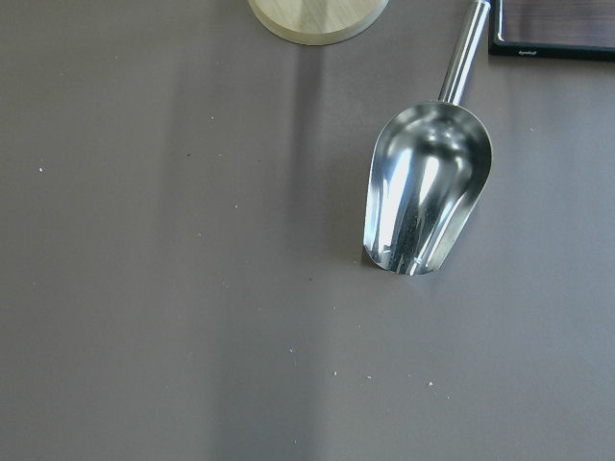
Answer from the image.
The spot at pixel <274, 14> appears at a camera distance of 43.7 centimeters.
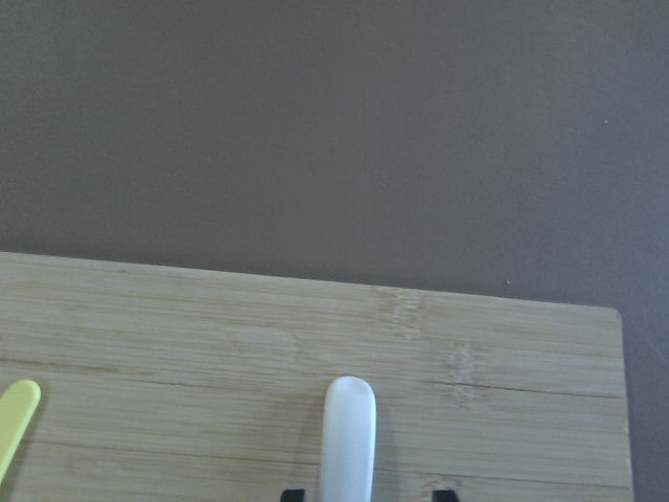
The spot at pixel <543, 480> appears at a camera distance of 16.8 centimeters.
